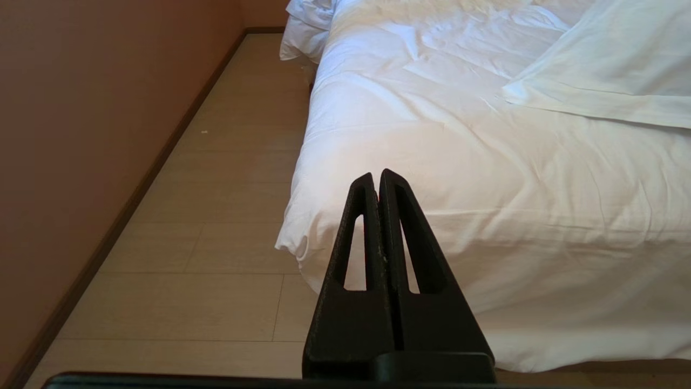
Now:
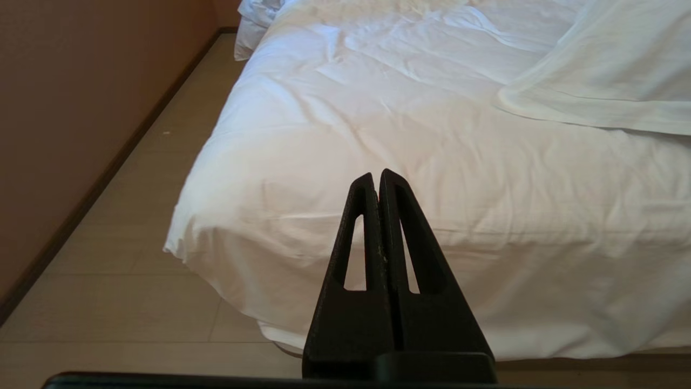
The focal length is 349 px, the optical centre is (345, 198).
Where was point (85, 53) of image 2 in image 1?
[133, 53]
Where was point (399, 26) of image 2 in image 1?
[472, 25]
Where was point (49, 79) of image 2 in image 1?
[103, 78]
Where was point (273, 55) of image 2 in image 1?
[352, 53]
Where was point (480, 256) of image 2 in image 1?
[611, 255]
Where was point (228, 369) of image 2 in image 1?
[295, 369]
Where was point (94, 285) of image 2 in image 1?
[150, 284]
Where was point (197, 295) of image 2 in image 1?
[255, 294]
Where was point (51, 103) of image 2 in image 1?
[105, 102]
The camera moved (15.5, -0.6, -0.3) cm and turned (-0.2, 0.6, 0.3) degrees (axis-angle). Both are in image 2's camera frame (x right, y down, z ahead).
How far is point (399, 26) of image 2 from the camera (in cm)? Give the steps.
In image 1: (472, 25)
Lens distortion: small
Corrected for the turn = (472, 25) rotated by (0.2, -0.6, -0.3) degrees = (467, 23)
Shift in x = 467 - 399 = 68 px
Pixels from centre = 467 - 345 = 122 px
Depth = (focal length * move right - pixels from centre * move ahead) / shift = (349 * 15.5 - 122 * (-0.3)) / 68 = (5409.5 - (-36.6)) / 68 = 5446.1 / 68 = 80.1 cm
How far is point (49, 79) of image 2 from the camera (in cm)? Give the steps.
In image 1: (103, 78)
Lens distortion: small
Corrected for the turn = (103, 78) rotated by (0.2, -0.6, -0.3) degrees = (97, 77)
Shift in x = 97 - 49 = 48 px
Pixels from centre = 97 - 345 = -248 px
Depth = (focal length * move right - pixels from centre * move ahead) / shift = (349 * 15.5 - (-248) * (-0.3)) / 48 = (5409.5 - 74.4) / 48 = 5335.1 / 48 = 111.1 cm
